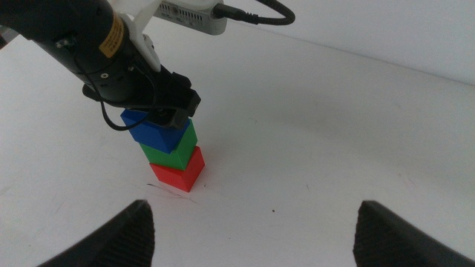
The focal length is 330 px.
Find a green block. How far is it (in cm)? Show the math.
Location: (175, 159)
Edge pixels: (150, 162), (197, 140)
Size in pixels = sqrt((197 - 150)^2 + (162 - 140)^2) = 52 px
Actual size: about 6.9 cm
Depth = focal length * actual size / size in pixels = 330 * 6.9 / 52 = 43.8 cm
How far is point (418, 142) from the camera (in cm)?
49.7
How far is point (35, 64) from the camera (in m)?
0.678
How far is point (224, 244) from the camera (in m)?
0.430
